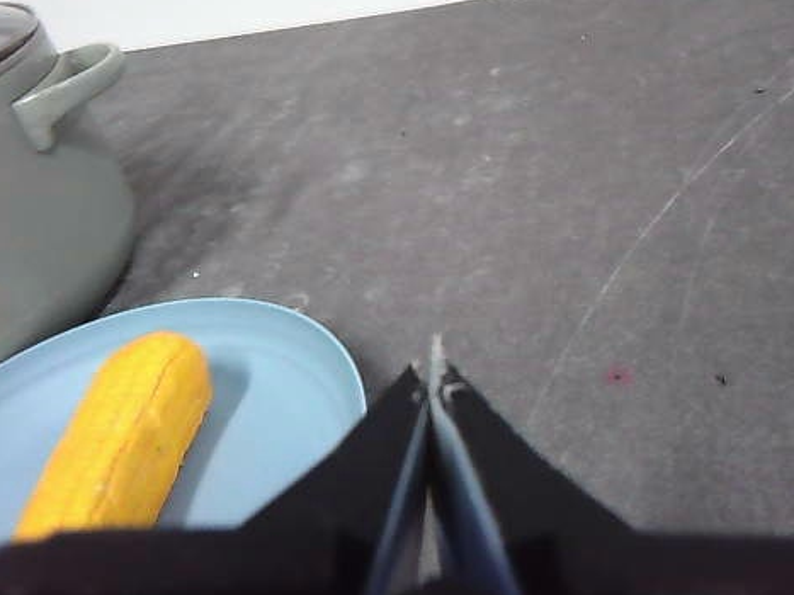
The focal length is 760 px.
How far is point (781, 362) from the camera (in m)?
0.283
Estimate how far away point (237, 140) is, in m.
0.565
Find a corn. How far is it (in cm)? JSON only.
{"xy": [123, 434], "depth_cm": 26.2}
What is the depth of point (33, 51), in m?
0.352
